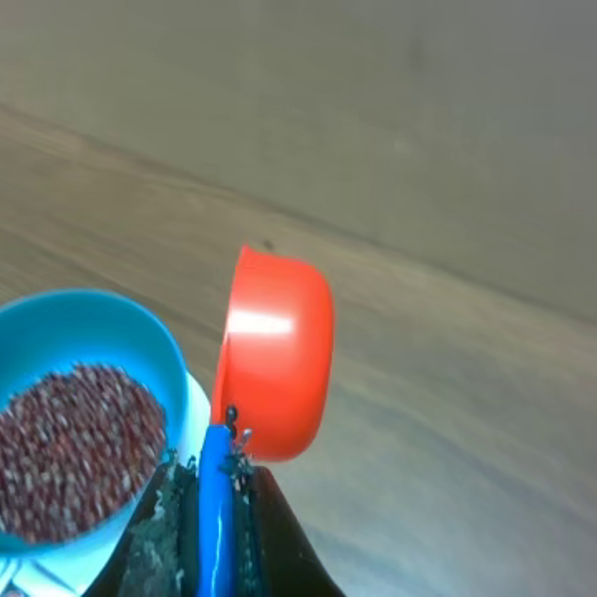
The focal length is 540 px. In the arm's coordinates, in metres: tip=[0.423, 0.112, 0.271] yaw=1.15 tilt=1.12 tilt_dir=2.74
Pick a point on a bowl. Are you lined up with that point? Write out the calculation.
Bowl: pixel (63, 329)
Where the gripper would land if lowered vertically: (230, 493)
Offset right in the image ~ -0.128 m
Offset up in the image ~ 0.189 m
Image right, in the arm's axes = (cos(yaw), sin(yaw)) = (cos(1.15), sin(1.15)) = (0.408, 0.913)
Image up, in the arm's axes = (-sin(yaw), cos(yaw)) = (-0.913, 0.408)
Move = offset right * image right + offset up * image up = -0.128 * (0.408, 0.913) + 0.189 * (-0.913, 0.408) = (-0.225, -0.040) m
Target = tip + move = (0.423, 0.112) + (-0.225, -0.040) = (0.198, 0.072) m
Length of the move = sqrt((-0.225)**2 + (-0.040)**2) = 0.229 m
Lined up (within 0.02 m)? 0.229 >= 0.02, so no
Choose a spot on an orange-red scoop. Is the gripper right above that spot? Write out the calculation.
Orange-red scoop: pixel (274, 367)
Where the gripper would land if lowered vertically: (230, 493)
Offset right in the image ~ 0.010 m
Offset up in the image ~ 0.043 m
Image right, in the arm's axes = (cos(yaw), sin(yaw)) = (cos(1.15), sin(1.15)) = (0.408, 0.913)
Image up, in the arm's axes = (-sin(yaw), cos(yaw)) = (-0.913, 0.408)
Move = offset right * image right + offset up * image up = 0.010 * (0.408, 0.913) + 0.043 * (-0.913, 0.408) = (-0.035, 0.027) m
Target = tip + move = (0.423, 0.112) + (-0.035, 0.027) = (0.388, 0.139) m
Length of the move = sqrt((-0.035)**2 + 0.027**2) = 0.044 m
Lined up (within 0.02 m)? 0.044 >= 0.02, so no
